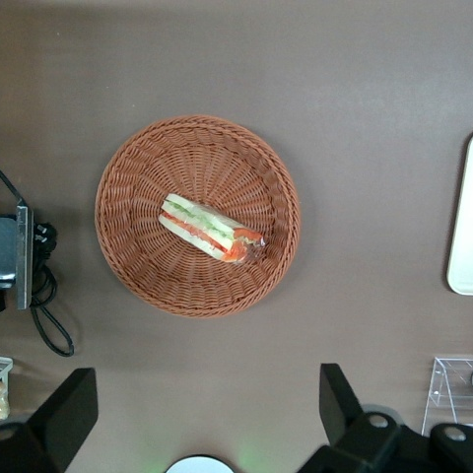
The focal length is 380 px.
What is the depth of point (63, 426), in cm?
11.5
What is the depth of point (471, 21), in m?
0.528
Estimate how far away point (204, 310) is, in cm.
58.3
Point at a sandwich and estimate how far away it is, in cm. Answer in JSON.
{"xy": [208, 229], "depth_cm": 49.4}
